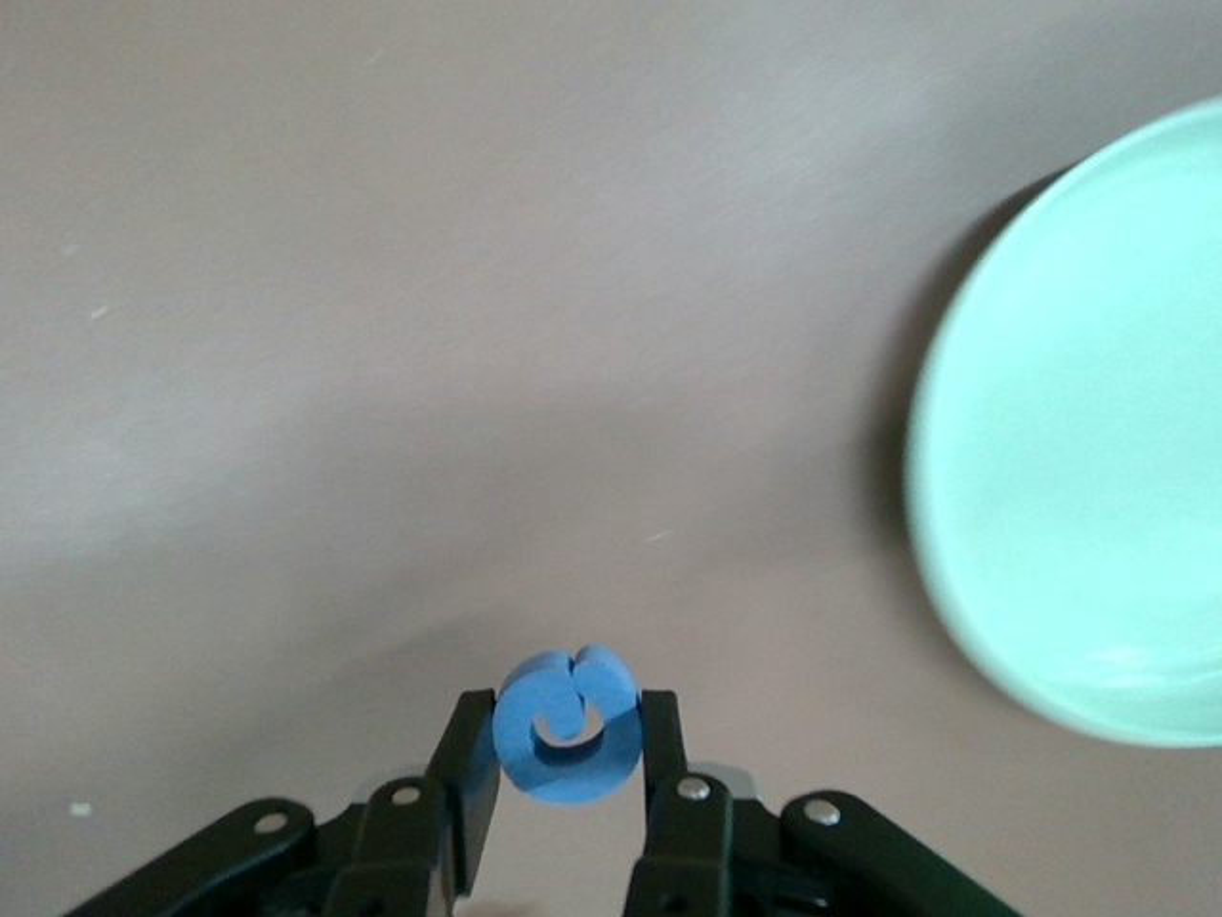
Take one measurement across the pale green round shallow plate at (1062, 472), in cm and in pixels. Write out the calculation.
Physical span ≈ 16.8 cm
Edges: (1063, 178), (1063, 723)
Apparent span = 723 - 178 = 545 px
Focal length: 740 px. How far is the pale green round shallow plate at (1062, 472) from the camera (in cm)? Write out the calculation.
Depth = focal length · physical span / apparent span = 740 · 16.8 / 545 = 22.8 cm
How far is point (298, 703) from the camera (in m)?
0.259
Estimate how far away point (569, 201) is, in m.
0.231
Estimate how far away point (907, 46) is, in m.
0.225
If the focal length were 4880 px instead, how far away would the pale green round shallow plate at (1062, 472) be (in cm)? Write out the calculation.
Depth = focal length · physical span / apparent span = 4880 · 16.8 / 545 = 150.4 cm
